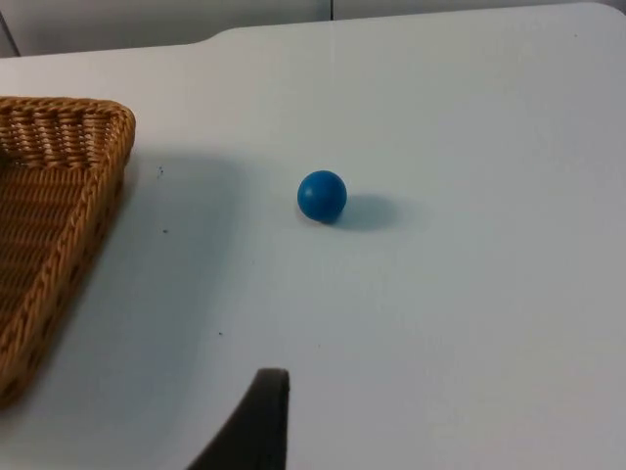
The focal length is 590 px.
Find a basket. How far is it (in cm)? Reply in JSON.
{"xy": [59, 176], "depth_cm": 56.0}
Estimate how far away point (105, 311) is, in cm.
47.4
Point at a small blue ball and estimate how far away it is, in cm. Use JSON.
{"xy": [322, 194], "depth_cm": 50.2}
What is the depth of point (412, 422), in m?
0.41
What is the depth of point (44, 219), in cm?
52.6
